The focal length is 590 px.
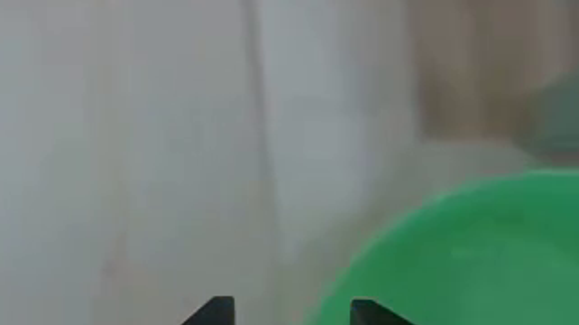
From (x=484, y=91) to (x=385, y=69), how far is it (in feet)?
0.097

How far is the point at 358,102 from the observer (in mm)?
175

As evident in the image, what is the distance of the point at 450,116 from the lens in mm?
177

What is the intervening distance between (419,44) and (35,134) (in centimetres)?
11.6

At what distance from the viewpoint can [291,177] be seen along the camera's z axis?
171 millimetres

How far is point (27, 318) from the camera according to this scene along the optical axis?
161 mm

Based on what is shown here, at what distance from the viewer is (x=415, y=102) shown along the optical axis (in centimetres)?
17.7

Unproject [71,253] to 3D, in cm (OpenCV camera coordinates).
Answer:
(-6.4, 2.7, 16.4)

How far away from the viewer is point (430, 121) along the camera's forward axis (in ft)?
0.578

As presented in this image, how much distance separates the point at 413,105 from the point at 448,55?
0.059ft

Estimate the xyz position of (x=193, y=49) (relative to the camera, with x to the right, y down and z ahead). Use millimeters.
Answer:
(-29, -33, 174)

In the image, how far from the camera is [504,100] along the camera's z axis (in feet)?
0.585

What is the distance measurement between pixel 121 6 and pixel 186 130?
4.2 centimetres

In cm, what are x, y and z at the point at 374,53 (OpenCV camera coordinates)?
(2.4, -3.2, 17.7)

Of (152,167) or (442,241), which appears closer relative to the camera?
(442,241)

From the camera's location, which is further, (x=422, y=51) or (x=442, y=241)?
(x=422, y=51)

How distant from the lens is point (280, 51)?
176 mm

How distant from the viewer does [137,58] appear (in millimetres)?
173

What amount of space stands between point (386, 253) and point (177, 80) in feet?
0.262

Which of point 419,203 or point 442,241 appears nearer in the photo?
point 442,241
